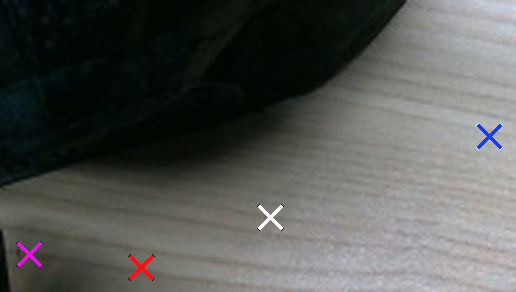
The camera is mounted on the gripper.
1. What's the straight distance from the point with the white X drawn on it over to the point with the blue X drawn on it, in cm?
5.1cm
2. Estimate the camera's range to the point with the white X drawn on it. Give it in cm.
12.2cm
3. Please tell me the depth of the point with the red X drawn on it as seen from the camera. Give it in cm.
11.5cm
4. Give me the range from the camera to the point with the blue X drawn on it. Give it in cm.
13.4cm
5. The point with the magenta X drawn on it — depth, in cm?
11.6cm
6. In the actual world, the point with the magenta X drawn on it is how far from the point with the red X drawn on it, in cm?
2.2cm
